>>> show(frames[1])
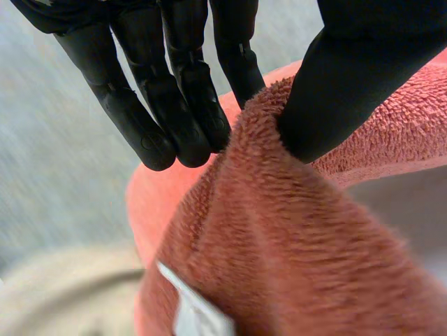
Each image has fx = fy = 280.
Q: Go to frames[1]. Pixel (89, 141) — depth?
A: About 0.561 metres
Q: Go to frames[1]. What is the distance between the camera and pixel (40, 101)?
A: About 0.533 metres
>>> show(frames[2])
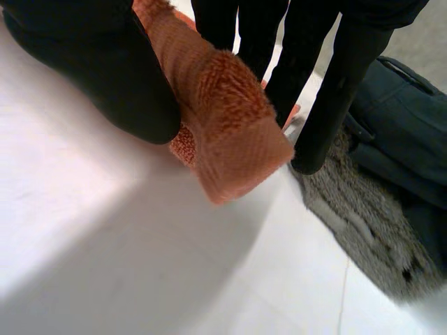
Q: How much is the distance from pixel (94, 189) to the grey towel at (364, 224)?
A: About 0.218 metres
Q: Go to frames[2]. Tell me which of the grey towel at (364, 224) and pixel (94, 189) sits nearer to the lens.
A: Pixel (94, 189)
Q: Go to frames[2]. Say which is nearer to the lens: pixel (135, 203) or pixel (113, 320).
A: Pixel (113, 320)
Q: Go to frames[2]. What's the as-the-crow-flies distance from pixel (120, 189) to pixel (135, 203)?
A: About 0.013 metres
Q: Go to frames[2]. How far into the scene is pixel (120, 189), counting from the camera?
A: About 0.175 metres
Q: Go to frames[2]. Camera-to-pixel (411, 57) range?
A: About 0.521 metres
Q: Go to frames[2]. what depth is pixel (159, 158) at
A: About 0.203 metres
